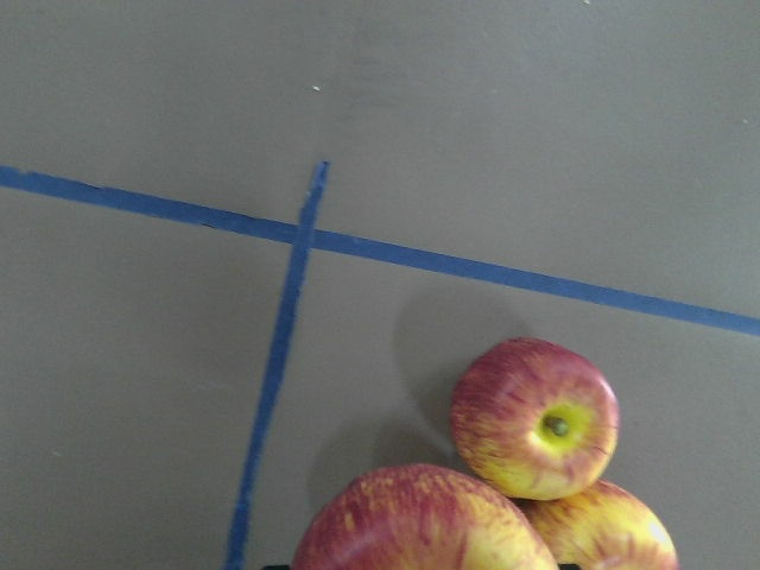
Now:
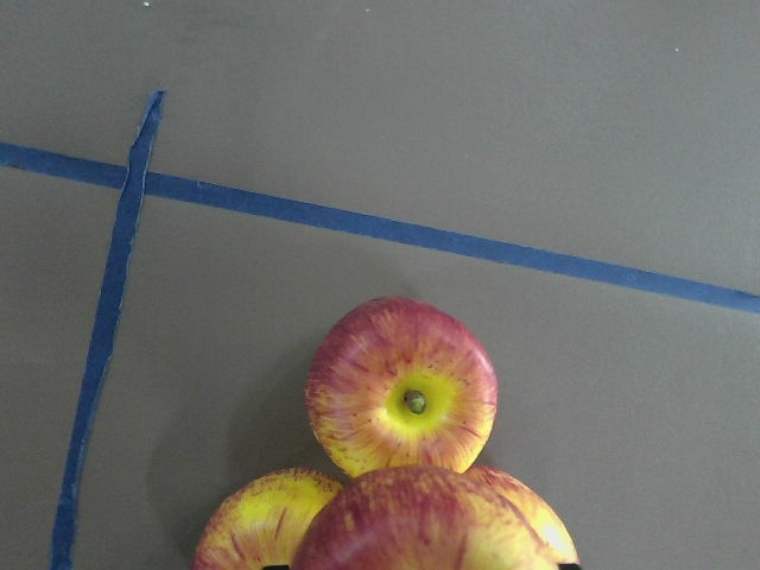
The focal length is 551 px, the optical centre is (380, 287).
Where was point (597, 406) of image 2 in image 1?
[676, 425]
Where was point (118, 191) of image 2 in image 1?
[290, 246]
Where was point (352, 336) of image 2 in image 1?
[508, 373]
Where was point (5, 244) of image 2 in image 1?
[196, 289]
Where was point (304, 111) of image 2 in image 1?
[439, 177]
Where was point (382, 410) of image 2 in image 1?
[534, 433]
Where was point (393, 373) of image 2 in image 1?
[543, 404]
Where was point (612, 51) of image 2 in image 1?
[689, 126]
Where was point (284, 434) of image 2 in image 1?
[423, 448]
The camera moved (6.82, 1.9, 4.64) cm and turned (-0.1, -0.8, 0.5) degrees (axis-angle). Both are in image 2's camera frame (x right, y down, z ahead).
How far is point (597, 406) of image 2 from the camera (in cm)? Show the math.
Match in image 1: (676, 425)
Lens distortion: small
Corrected for the turn = (676, 425) rotated by (0.1, 0.8, -0.5) degrees = (687, 422)
Parallax in x = 687 − 597 = 90 px
Pixels from centre = 687 − 380 = 307 px
Depth = (focal length × move right − pixels from centre × move ahead) ÷ parallax = (551 × 6.82 − 307 × 4.64) ÷ 90 = (3757.82 − 1424.48) ÷ 90 = 2333.34 ÷ 90 = 25.9 cm
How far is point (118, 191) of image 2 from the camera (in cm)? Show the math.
Match in image 1: (290, 246)
Lens distortion: small
Corrected for the turn = (290, 246) rotated by (0.1, 0.8, -0.5) degrees = (298, 246)
Parallax in x = 298 − 118 = 180 px
Pixels from centre = 298 − 380 = -82 px
Depth = (focal length × move right − pixels from centre × move ahead) ÷ parallax = (551 × 6.82 − (-82) × 4.64) ÷ 180 = (3757.82 − (-380.48)) ÷ 180 = 4138.3 ÷ 180 = 23.0 cm
